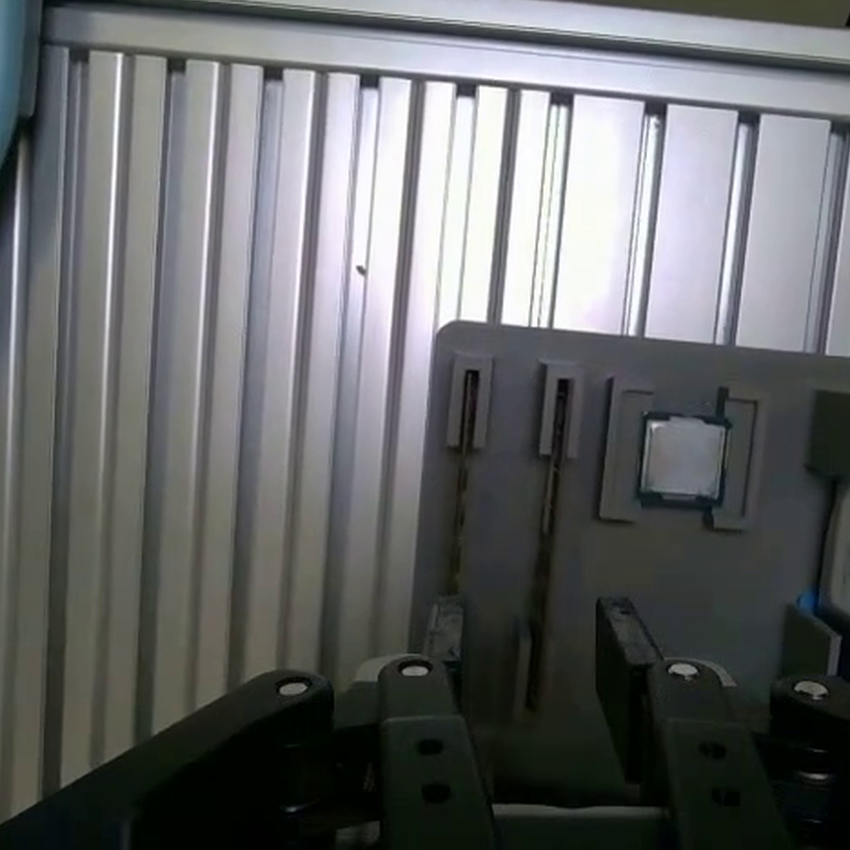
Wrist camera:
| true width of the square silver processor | 3.3 cm |
